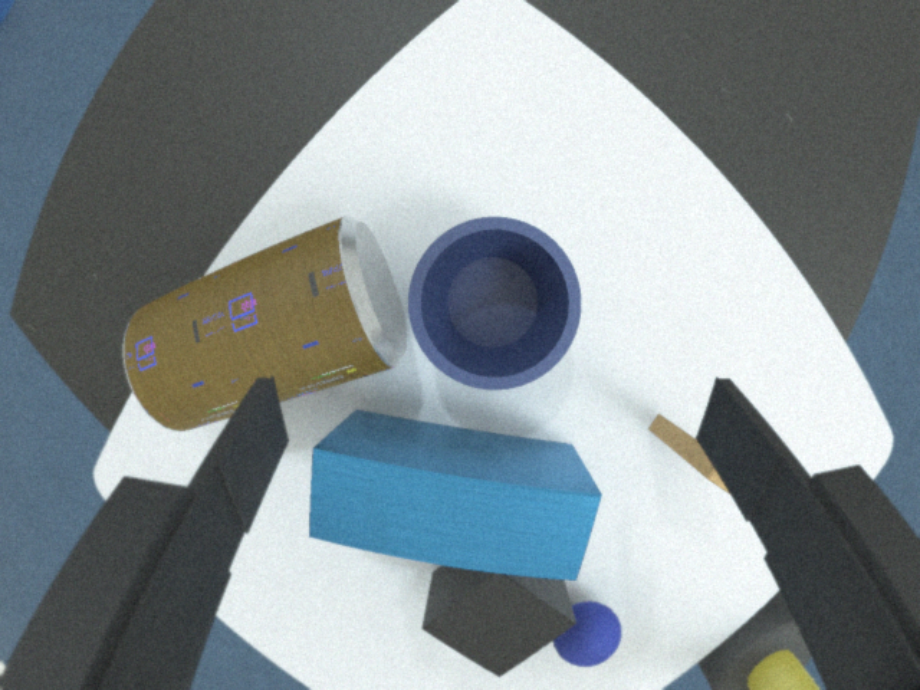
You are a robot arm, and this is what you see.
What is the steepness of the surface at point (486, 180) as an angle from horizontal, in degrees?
0 deg
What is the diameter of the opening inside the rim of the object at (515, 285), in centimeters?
5.5 centimetres
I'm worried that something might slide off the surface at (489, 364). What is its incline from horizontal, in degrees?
81 deg
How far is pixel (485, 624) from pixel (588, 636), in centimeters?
6.3 centimetres
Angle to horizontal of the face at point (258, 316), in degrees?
4 deg
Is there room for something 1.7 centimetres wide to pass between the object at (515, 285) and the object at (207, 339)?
No
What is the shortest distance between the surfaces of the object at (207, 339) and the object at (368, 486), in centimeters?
1.8 centimetres
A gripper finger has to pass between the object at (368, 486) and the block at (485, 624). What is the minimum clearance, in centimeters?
0.6 centimetres
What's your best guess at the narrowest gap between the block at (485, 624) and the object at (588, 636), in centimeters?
1.6 centimetres
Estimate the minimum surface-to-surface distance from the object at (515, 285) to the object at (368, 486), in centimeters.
3.1 centimetres
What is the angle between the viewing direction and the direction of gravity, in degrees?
7 deg
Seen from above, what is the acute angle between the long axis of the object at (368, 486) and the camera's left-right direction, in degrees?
9 deg
